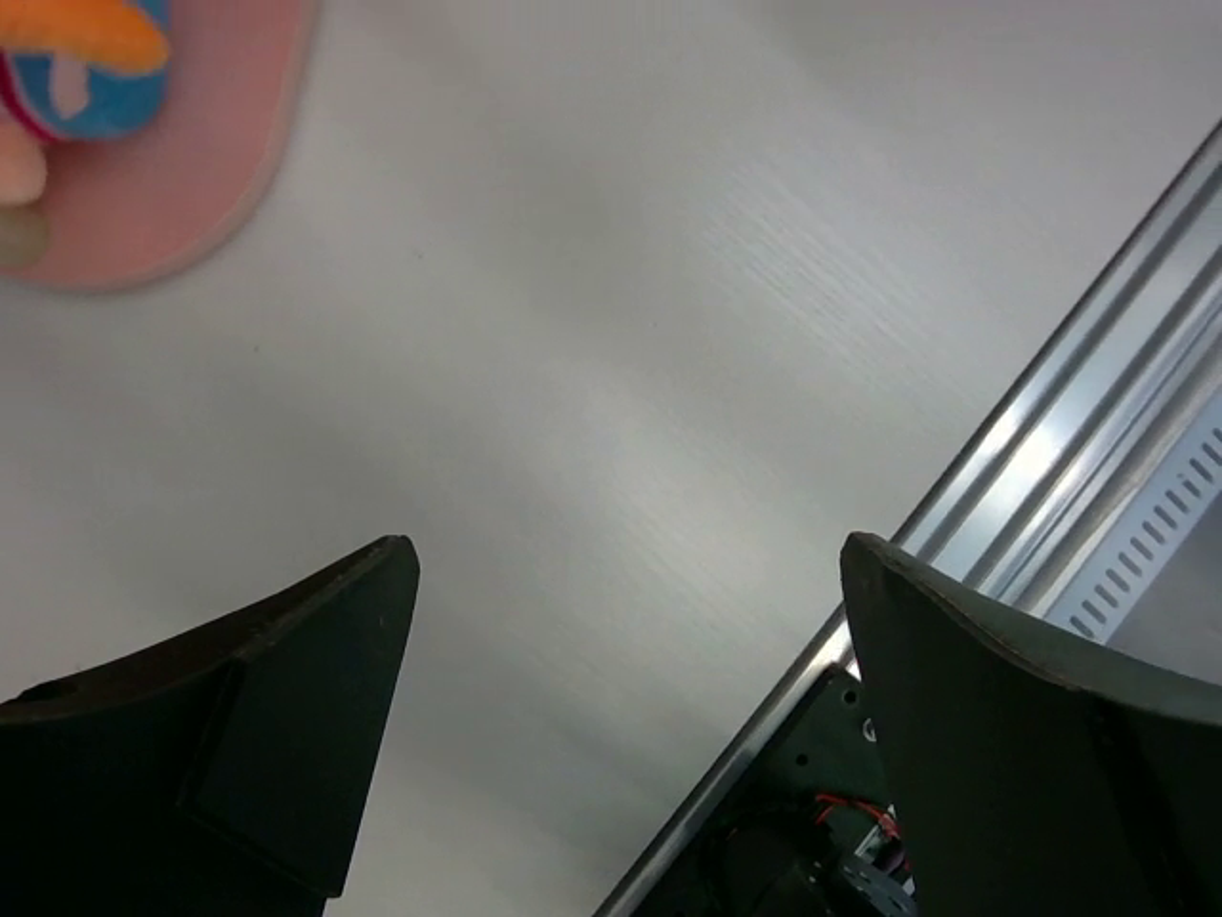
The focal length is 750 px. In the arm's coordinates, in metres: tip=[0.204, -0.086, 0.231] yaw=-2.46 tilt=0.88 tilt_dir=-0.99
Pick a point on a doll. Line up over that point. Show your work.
Doll: pixel (83, 62)
Spot straight below the gripper: (582, 499)
Gap right in the picture: about -0.172 m
Gap up in the picture: about 0.155 m
Picture right, in the arm's axes = (cos(yaw), sin(yaw)) = (cos(-2.46), sin(-2.46)) = (-0.777, -0.630)
Picture up, in the arm's axes = (-sin(yaw), cos(yaw)) = (0.630, -0.777)
Move = gap right * picture right + gap up * picture up = -0.172 * (-0.777, -0.630) + 0.155 * (0.630, -0.777) = (0.231, -0.012) m
Goal = tip + move = (0.204, -0.086) + (0.231, -0.012) = (0.435, -0.098) m
Length of the move = sqrt(0.231^2 + (-0.012)^2) = 0.231 m
Lined up already (within 0.02 m)? 0.231 >= 0.02, so no
